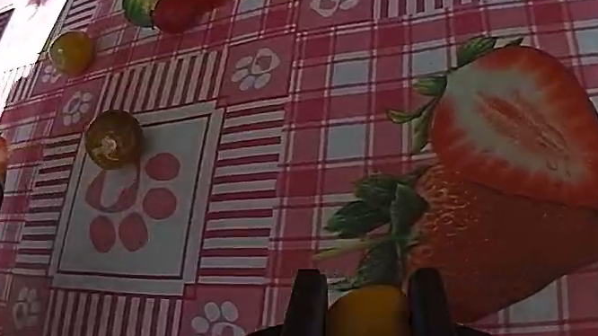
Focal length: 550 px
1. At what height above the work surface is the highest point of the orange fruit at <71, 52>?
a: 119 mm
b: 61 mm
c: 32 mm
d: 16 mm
d
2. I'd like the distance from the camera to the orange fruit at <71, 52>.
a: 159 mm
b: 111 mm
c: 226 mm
c
